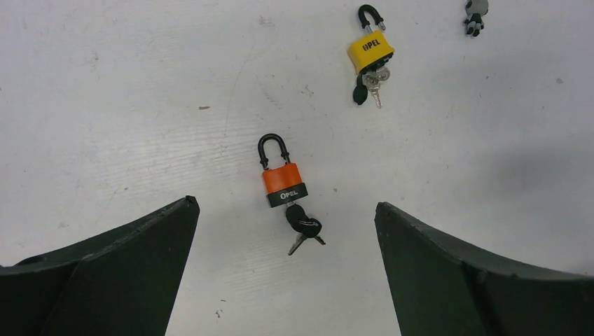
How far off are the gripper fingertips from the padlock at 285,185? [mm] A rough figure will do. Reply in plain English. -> The fingertips are 195 millimeters from the padlock at 285,185.
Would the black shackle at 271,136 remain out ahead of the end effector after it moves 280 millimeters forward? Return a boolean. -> false
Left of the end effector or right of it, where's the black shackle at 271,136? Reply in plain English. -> From what I can see, left.
